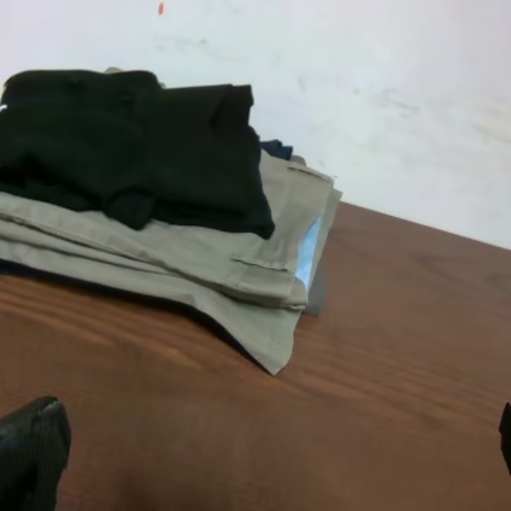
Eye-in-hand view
how far forward along the gripper's pointing direction is the black garment at pixel (105, 142) relative to the finger tips
=> Approx. 25.4 centimeters.
Before grasping the black garment at pixel (105, 142), does the gripper need to go left? Yes or no?
=> Yes.
